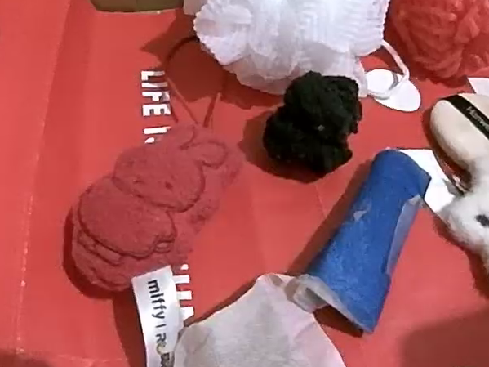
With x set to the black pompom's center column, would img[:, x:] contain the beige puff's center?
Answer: yes
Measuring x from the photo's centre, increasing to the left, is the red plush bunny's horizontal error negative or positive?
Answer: positive
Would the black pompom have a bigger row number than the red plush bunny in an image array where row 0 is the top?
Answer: no
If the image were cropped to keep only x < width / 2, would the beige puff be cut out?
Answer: yes
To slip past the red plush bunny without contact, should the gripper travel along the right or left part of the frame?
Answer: right
